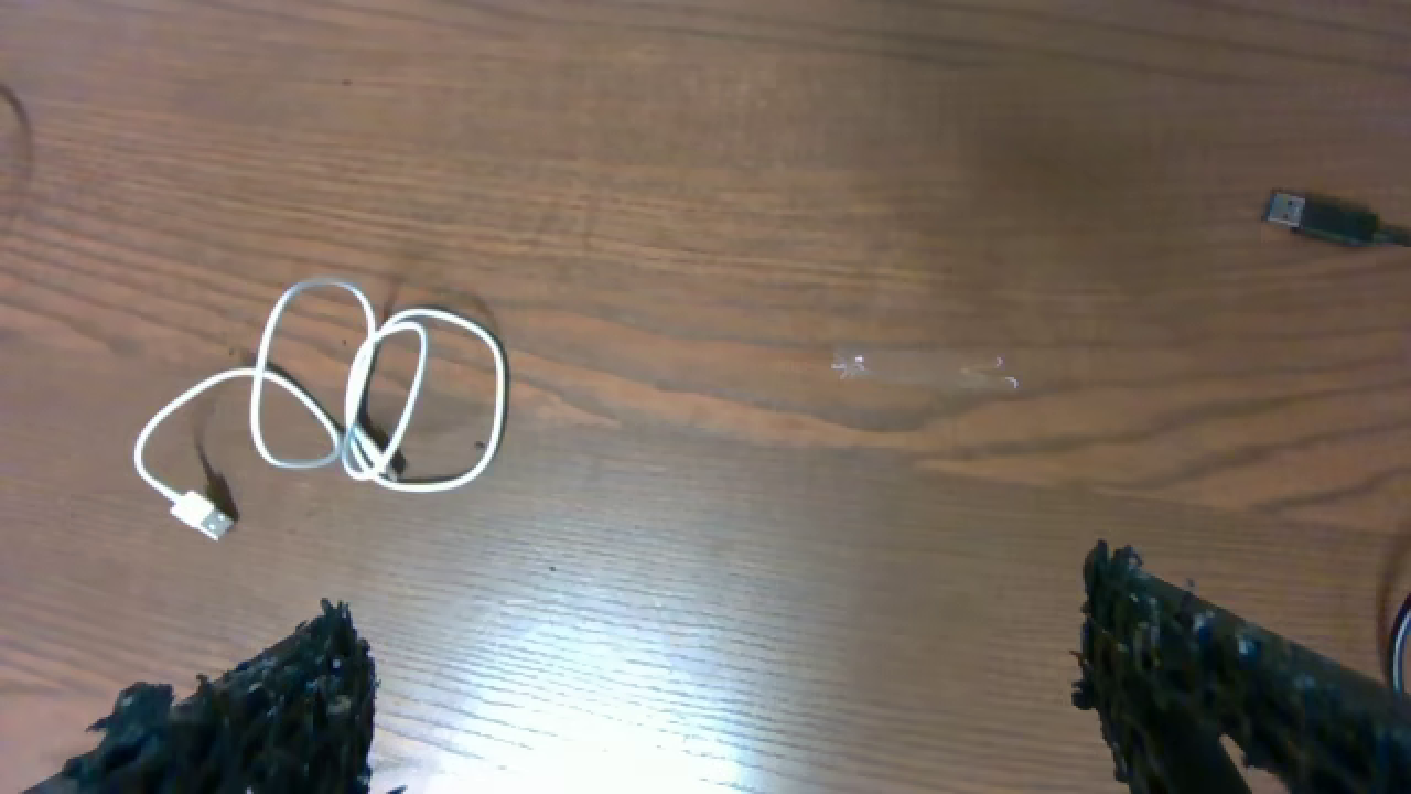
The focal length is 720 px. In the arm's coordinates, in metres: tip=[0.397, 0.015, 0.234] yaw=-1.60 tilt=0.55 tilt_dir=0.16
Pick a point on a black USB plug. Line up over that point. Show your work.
Black USB plug: at (1315, 217)
Spot straight below the gripper: (761, 526)
Gap right in the picture ≈ 0.243 m
Gap up in the picture ≈ 0.138 m
Picture right, in the arm's axes = (cos(yaw), sin(yaw)) = (cos(-1.60), sin(-1.60)) = (-0.029, -1.000)
Picture up, in the arm's axes = (-sin(yaw), cos(yaw)) = (1.000, -0.029)
Move = gap right * picture right + gap up * picture up = 0.243 * (-0.029, -1.000) + 0.138 * (1.000, -0.029) = (0.131, -0.247) m
Target = tip + move = (0.397, 0.015) + (0.131, -0.247) = (0.528, -0.232) m
Distance to move = sqrt(0.131^2 + (-0.247)^2) = 0.280 m
Lined up before moving (within 0.02 m)? 0.280 >= 0.02, so no
